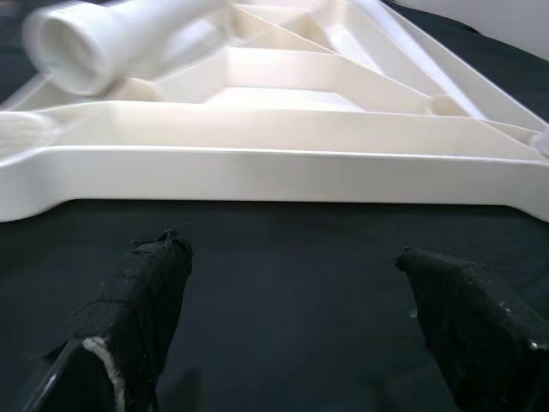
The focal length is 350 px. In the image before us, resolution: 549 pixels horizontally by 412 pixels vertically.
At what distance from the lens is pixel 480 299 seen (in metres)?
0.07

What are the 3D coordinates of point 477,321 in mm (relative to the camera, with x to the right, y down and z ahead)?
(39, 23, 67)

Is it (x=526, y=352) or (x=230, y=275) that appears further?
(x=230, y=275)

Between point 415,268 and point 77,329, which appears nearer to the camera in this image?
point 77,329

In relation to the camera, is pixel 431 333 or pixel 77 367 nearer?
pixel 77 367

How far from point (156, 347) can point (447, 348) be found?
6.5 cm

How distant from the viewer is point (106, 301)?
0.210ft

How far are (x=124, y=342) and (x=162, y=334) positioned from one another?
0.02 meters

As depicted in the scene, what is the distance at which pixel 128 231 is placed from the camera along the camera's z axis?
6.65 inches

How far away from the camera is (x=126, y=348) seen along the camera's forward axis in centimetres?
6.1

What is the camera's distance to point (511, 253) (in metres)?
0.18

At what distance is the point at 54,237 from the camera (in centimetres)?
16.4

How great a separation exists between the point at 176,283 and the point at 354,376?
79 mm

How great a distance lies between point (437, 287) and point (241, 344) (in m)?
0.08

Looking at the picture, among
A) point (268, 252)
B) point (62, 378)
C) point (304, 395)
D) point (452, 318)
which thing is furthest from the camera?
point (268, 252)

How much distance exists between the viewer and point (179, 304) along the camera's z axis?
0.302 ft

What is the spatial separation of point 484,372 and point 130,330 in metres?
0.07

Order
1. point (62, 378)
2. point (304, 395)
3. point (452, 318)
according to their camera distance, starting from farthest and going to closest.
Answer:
point (304, 395) > point (452, 318) > point (62, 378)

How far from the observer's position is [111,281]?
2.79 inches

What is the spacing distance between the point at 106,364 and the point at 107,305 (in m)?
0.01

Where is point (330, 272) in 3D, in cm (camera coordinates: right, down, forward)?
(2.5, 3.2, 16.4)

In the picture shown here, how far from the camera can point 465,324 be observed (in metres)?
0.07

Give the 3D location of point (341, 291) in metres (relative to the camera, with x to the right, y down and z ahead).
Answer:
(0.029, 0.039, 0.156)
